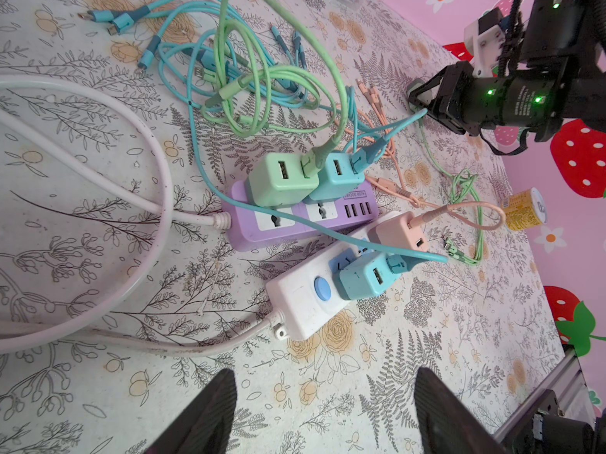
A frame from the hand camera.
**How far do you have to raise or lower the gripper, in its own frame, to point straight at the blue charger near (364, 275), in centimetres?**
down 3.1 cm

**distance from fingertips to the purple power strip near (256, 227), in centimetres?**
13.6 cm

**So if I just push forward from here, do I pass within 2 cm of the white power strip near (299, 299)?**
nope

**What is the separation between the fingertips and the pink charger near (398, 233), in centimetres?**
17.3 cm

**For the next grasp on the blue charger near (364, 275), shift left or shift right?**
right

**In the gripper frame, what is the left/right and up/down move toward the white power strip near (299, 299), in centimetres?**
left 2.0 cm and down 5.3 cm

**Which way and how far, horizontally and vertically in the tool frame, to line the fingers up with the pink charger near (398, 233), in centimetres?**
right 7.1 cm and down 2.2 cm

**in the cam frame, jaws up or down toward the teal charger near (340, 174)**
up

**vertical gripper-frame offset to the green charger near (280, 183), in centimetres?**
up 3.8 cm

